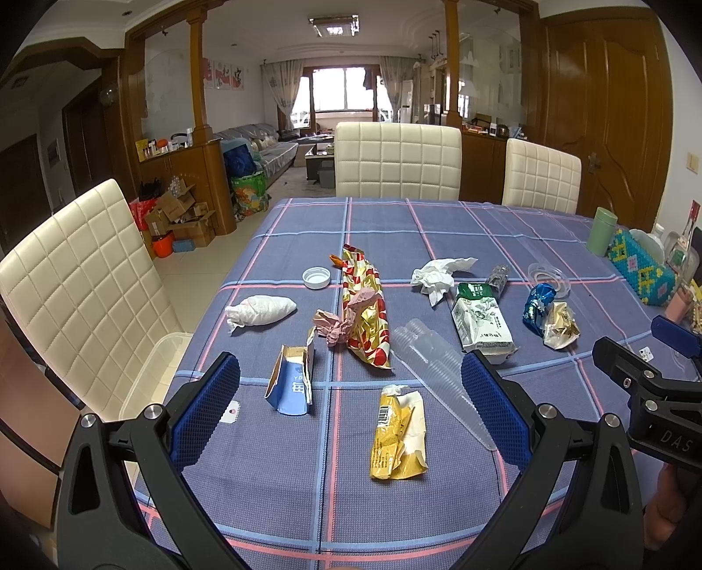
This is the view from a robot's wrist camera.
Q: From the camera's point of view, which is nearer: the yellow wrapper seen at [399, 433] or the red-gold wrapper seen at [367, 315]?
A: The yellow wrapper.
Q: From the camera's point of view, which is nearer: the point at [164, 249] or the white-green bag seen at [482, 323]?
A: The white-green bag seen at [482, 323].
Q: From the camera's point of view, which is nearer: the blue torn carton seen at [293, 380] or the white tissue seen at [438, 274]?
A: The blue torn carton.
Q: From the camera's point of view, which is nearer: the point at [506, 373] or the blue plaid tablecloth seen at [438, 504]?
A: The blue plaid tablecloth seen at [438, 504].
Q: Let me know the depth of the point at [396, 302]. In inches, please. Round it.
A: 14 inches.
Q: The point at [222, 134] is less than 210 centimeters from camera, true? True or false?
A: False.
